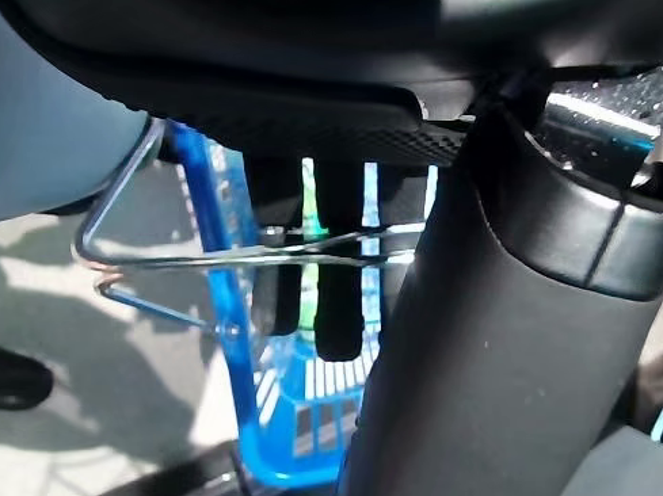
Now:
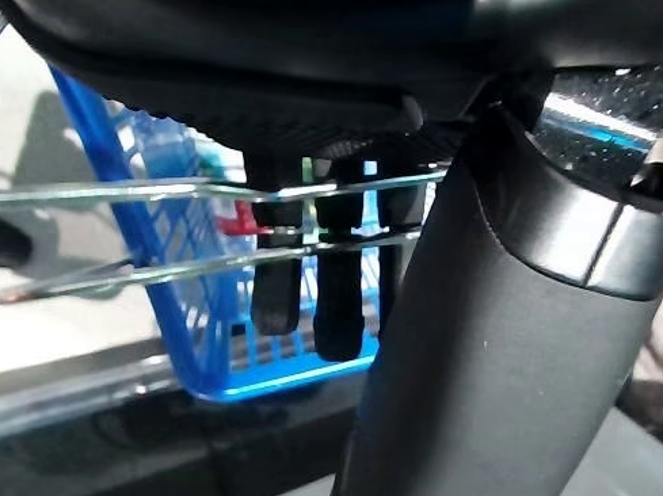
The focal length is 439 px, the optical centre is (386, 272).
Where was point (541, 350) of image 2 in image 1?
moved
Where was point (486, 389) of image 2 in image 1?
moved
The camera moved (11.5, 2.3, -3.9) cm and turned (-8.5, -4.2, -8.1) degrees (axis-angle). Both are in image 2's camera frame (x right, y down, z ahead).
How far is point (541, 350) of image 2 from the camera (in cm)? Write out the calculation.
In image 1: it moved, so can't triangulate
Depth ~ 6.6 cm
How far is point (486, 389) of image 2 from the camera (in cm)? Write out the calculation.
In image 1: it moved, so can't triangulate
Depth ~ 6.8 cm
